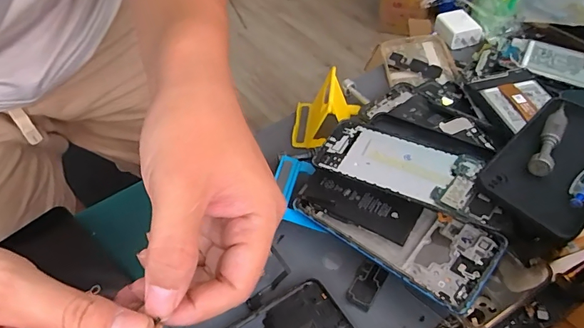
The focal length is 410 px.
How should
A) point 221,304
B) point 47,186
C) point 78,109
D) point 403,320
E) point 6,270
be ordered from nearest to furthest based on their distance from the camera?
point 6,270 → point 221,304 → point 403,320 → point 78,109 → point 47,186

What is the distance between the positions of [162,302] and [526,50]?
0.478 meters

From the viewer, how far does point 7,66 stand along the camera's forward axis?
393 millimetres

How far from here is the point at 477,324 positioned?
29.1 cm

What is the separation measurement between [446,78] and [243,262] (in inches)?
15.08

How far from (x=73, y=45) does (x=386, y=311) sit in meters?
0.398

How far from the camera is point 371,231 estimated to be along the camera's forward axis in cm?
33.3

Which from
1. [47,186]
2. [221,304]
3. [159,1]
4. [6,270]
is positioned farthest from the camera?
[47,186]

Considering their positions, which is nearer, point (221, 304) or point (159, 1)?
point (221, 304)

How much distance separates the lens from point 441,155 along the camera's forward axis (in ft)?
1.167

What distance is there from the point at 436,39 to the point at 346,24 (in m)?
1.597

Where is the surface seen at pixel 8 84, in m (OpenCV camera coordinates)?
(-0.262, -0.073, 0.392)

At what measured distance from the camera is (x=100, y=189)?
641mm

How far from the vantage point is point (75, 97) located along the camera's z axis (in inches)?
18.48

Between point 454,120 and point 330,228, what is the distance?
0.569 feet

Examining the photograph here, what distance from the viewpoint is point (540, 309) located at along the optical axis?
0.985ft

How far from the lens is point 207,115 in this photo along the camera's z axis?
21.9 centimetres

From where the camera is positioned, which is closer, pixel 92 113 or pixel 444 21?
pixel 92 113

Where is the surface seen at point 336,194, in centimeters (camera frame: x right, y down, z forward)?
(3.9, 2.7, 35.5)

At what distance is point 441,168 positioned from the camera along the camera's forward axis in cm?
34.5

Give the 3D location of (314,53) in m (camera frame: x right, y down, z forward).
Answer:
(0.104, -0.488, 1.853)

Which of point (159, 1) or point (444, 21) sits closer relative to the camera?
point (159, 1)

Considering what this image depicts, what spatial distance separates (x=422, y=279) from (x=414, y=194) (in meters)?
0.066
